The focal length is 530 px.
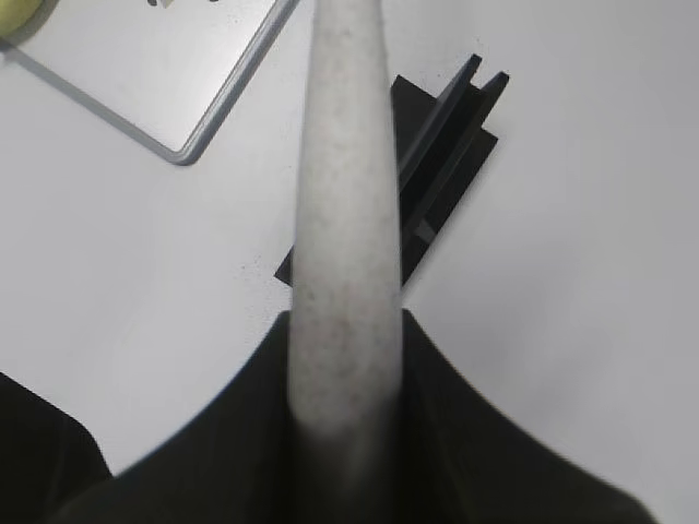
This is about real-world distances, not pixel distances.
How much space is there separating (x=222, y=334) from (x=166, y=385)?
0.176ft

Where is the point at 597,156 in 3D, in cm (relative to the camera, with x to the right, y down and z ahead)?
(16.2, -5.6, 35.5)

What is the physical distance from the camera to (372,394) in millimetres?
89

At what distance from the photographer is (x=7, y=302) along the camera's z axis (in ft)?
1.224

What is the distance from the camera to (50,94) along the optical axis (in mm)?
360

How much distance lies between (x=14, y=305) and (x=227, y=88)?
0.210 meters

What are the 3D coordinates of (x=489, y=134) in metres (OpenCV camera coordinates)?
(0.090, -0.070, 0.351)

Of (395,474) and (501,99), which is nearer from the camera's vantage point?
(395,474)

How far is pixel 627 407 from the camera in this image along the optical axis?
37.1 cm

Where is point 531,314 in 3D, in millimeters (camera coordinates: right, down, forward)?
(122, 50, 366)

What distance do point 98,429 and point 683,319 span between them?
40.9 cm

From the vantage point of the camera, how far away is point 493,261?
36.3cm

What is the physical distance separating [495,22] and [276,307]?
0.237 metres

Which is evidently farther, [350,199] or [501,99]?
[501,99]

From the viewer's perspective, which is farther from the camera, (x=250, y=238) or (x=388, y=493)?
(x=250, y=238)

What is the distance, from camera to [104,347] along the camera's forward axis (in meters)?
0.374

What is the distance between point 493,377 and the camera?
37.1cm

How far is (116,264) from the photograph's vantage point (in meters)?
0.369

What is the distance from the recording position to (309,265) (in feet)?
0.303

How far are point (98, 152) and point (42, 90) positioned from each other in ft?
0.180

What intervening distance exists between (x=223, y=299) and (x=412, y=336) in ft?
0.931
